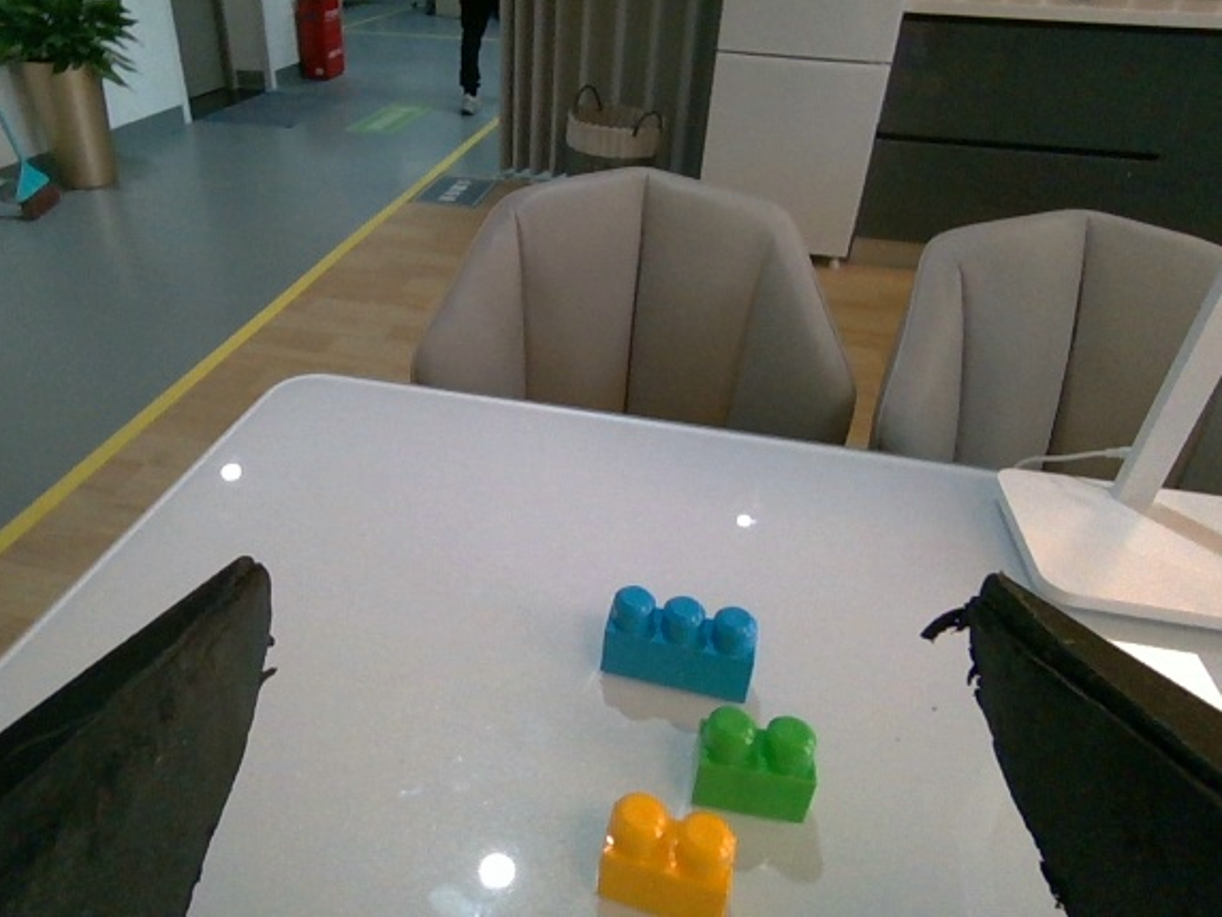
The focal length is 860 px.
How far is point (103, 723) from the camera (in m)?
0.070
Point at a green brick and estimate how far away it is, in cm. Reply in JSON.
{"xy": [755, 764], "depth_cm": 45.8}
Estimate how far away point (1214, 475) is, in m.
0.830
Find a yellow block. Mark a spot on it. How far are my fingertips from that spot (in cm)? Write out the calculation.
Where the fingertips would meet: at (610, 594), depth: about 10.2 cm
Yellow block: at (667, 853), depth: about 40.6 cm
Forward = object depth - fingertip depth = 40.6 - 10.2 = 30.4 cm
Right of the fingertips: about 5.5 cm
Down from the fingertips: about 18.9 cm
Total distance = sqrt(forward^2 + right^2 + down^2) = sqrt(30.4^2 + 5.5^2 + 18.9^2) = 36.2 cm
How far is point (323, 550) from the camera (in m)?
0.674
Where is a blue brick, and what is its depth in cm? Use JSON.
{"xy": [680, 642], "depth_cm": 53.2}
